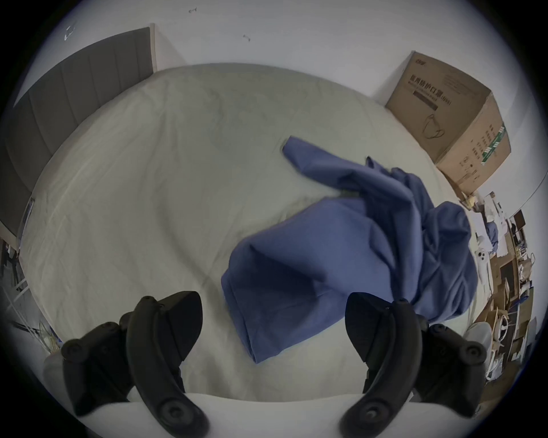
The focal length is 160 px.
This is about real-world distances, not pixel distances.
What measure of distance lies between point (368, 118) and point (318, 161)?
430mm

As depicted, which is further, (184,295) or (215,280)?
(215,280)

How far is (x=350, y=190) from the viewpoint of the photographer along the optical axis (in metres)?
0.207

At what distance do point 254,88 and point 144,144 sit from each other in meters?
0.336

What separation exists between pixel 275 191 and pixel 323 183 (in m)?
0.070

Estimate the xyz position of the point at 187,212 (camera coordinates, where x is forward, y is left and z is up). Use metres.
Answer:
(0.152, 0.089, 0.007)

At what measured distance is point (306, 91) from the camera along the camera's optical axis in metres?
0.419

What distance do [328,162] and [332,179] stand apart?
2.2 cm

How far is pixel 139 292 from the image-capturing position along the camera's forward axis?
0.105 meters

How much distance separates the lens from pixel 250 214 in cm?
16.5

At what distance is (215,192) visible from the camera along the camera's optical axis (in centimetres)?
17.0

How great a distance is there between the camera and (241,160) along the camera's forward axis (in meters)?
0.199

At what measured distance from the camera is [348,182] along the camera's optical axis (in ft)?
0.652

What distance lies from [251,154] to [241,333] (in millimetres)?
208

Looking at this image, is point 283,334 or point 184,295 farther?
point 283,334

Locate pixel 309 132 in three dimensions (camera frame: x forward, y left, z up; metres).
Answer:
(0.269, -0.065, 0.162)

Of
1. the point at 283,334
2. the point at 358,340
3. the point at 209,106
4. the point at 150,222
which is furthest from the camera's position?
the point at 209,106

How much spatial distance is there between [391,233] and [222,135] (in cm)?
27.8

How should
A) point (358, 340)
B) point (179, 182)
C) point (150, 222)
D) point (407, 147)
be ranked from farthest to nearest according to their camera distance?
point (407, 147), point (179, 182), point (150, 222), point (358, 340)

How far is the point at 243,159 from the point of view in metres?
0.201

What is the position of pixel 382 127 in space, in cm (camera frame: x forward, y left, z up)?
(40.6, -35.9, 30.6)

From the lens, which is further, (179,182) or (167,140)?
(167,140)

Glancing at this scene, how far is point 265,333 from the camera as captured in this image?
0.108 m
